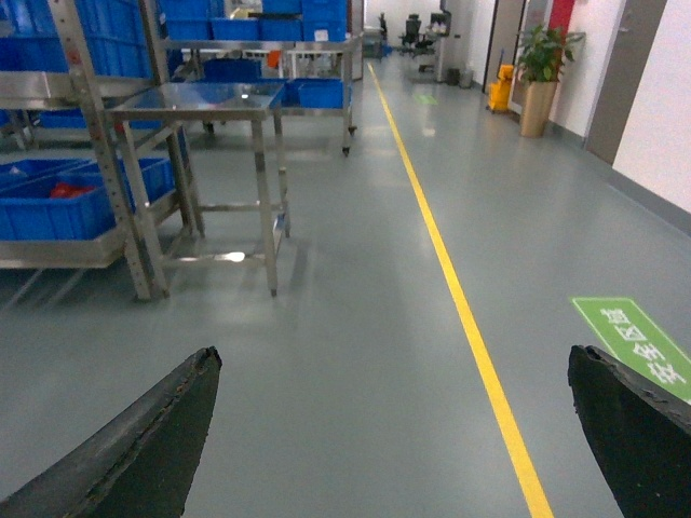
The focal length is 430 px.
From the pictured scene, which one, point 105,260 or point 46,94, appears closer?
point 46,94

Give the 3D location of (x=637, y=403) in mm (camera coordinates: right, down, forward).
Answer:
(53, 25, 81)

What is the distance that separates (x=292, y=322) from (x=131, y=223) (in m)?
0.726

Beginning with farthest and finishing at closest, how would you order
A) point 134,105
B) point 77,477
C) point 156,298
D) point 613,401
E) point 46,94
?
1. point 156,298
2. point 134,105
3. point 46,94
4. point 613,401
5. point 77,477

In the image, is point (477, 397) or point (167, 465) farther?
point (477, 397)

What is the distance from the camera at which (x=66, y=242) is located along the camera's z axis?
152.7 centimetres

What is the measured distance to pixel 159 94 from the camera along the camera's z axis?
1.757m

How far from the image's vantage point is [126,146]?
153.2 centimetres

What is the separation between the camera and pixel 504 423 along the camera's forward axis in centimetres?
132.4

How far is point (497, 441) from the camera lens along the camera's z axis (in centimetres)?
126.5

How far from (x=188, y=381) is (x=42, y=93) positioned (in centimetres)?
162.8

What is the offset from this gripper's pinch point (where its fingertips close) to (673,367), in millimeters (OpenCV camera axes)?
(1129, 328, 1443)

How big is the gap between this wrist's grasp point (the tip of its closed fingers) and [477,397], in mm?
1423

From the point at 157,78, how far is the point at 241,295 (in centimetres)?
105.8

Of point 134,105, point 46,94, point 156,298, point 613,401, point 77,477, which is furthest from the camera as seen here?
point 156,298

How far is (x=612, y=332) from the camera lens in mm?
1707

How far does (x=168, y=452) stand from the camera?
0.078 meters

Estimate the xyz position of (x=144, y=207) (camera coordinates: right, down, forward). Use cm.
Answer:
(-81.2, -23.8, 167.5)

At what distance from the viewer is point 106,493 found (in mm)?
61

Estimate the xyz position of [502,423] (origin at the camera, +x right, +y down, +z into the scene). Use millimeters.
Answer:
(454, 473, 1324)

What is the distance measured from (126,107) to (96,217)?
0.419 m

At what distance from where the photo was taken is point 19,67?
5.938ft

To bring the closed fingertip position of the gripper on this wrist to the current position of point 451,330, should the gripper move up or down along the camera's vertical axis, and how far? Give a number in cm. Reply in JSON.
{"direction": "down", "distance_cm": 22.0}

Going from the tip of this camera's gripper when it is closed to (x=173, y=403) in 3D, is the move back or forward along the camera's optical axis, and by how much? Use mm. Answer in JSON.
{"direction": "back", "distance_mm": 23}

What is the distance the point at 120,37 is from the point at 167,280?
1.034m

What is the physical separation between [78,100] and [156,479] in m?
1.686

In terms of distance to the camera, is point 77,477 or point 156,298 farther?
point 156,298
